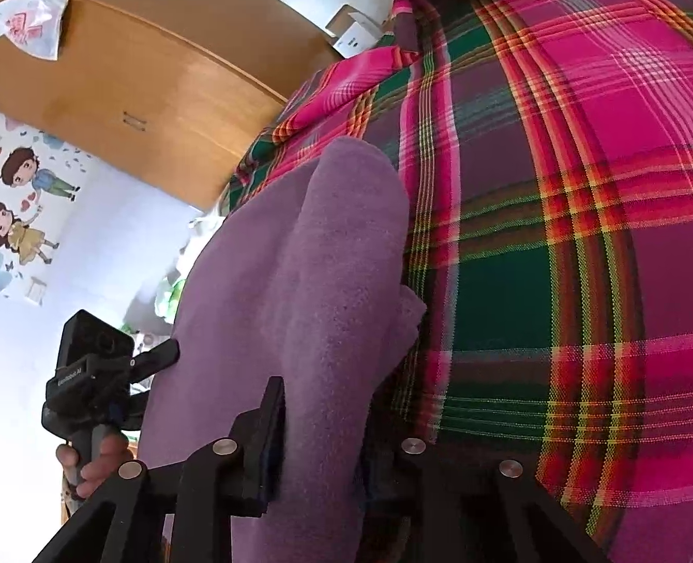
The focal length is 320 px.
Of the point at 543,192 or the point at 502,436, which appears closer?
the point at 502,436

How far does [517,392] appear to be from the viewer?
0.086m

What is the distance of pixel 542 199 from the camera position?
104 millimetres

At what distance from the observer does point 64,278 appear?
3.100 ft

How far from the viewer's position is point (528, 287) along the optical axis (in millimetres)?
98

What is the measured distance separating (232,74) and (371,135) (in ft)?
2.659

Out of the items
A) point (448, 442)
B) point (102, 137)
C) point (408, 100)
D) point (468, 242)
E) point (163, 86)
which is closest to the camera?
point (448, 442)

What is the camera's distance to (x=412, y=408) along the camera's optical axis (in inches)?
4.35

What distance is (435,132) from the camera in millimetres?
165

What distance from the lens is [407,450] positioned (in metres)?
0.078

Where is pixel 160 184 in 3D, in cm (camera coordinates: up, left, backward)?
(46.1, 83.7, -123.4)

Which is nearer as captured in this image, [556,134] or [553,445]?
[553,445]

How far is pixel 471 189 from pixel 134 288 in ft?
4.705

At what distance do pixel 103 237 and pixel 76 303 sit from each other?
316 mm

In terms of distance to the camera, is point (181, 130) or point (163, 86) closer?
point (163, 86)

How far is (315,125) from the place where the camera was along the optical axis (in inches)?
11.98

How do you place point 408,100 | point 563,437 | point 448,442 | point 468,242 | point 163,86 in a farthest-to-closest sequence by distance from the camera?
point 163,86 → point 408,100 → point 468,242 → point 448,442 → point 563,437

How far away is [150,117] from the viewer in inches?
34.21

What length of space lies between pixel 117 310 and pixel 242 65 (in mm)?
1082

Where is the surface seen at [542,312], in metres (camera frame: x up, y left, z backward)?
(-0.009, -0.065, -0.091)

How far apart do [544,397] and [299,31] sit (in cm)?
148.8

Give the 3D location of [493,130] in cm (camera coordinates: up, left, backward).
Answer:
(7.6, -7.4, -13.4)

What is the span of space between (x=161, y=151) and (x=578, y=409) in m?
1.364
